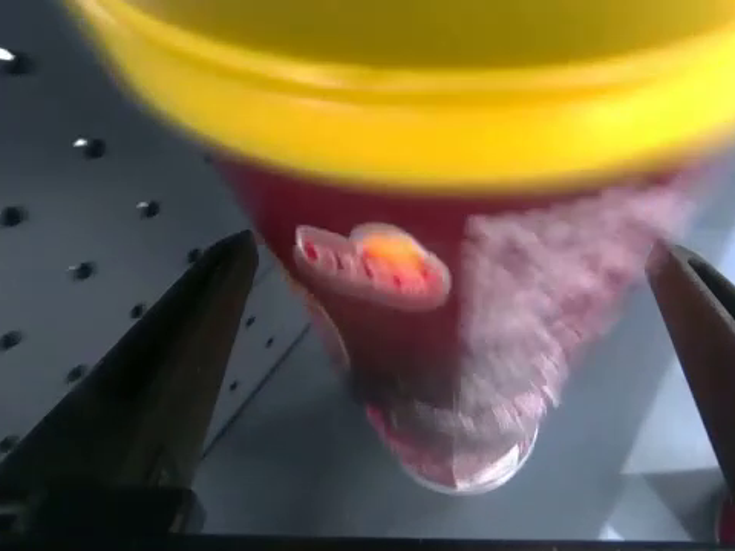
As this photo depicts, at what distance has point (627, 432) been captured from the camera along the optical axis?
197 millimetres

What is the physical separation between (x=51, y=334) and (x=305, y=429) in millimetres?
103

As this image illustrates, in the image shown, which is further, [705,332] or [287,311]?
[287,311]

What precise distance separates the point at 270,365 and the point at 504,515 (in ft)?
0.386

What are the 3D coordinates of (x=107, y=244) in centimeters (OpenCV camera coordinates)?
(-7.2, -0.9, 14.6)

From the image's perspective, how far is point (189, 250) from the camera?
16.9 centimetres

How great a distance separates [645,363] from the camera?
21.3cm

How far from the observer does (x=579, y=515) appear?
18.2 centimetres

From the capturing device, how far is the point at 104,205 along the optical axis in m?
0.141

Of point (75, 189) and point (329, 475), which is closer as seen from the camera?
point (75, 189)

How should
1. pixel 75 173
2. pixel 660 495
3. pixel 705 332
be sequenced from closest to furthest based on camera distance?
pixel 705 332, pixel 75 173, pixel 660 495

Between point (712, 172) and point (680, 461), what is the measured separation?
17.3cm

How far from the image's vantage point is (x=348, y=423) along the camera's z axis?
0.212 metres

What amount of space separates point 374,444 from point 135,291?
0.358ft

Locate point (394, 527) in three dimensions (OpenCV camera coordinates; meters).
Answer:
(0.010, 0.095, 0.187)

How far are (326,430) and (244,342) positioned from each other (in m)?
0.051

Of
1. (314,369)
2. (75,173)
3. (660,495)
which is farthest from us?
(314,369)

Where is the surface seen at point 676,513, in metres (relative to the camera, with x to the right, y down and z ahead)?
(0.118, 0.091, 0.178)

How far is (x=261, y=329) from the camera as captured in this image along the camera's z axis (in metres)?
0.218

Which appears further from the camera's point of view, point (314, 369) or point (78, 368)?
point (314, 369)

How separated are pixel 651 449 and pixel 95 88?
225 millimetres

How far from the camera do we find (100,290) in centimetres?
15.0

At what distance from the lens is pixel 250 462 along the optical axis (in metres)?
0.207
